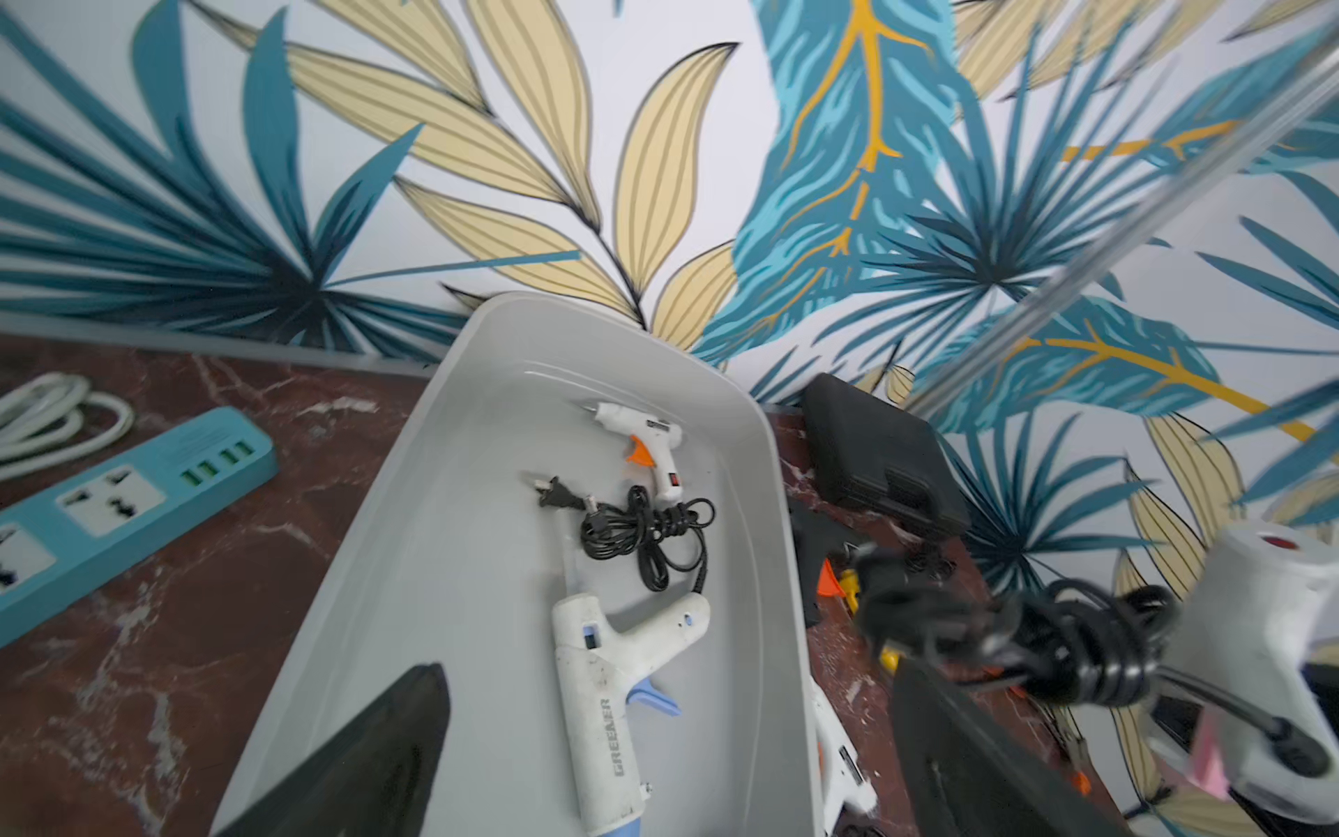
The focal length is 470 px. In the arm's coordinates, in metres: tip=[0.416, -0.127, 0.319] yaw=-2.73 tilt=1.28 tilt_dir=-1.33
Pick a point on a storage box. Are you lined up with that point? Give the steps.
Storage box: pixel (450, 580)
Going straight down, the gripper lands at: (433, 824)
Gap right in the image ≈ -0.032 m (measured parallel to the ground, though from here the point appears right of the landing spot)
Gap up in the image ≈ 0.136 m
Image right, in the arm's axes = (cos(yaw), sin(yaw)) = (cos(-2.73), sin(-2.73)) = (-0.916, -0.400)
Image up, in the arm's axes = (-sin(yaw), cos(yaw)) = (0.400, -0.916)
Move = gap right · image right + gap up · image up = -0.032 · (-0.916, -0.400) + 0.136 · (0.400, -0.916) = (0.084, -0.112) m
Target = tip + move = (0.416, -0.127) + (0.084, -0.112) = (0.500, -0.239) m
Distance to move = √(0.084² + (-0.112)²) = 0.140 m
Lined up (within 0.02 m)? 0.140 ≥ 0.02, so no
